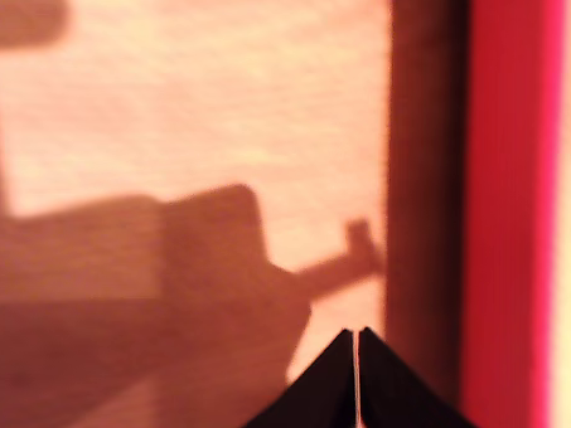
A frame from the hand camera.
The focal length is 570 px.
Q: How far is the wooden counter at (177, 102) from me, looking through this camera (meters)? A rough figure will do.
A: ~0.14 metres.
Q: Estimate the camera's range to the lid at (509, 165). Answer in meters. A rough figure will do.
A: ~0.14 metres.
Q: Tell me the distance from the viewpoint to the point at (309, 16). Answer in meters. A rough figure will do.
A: ~0.16 metres.
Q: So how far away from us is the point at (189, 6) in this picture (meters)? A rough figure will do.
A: ~0.15 metres.
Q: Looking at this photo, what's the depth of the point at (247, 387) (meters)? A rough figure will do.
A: ~0.15 metres.
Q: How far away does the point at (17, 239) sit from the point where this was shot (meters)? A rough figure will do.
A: ~0.13 metres.
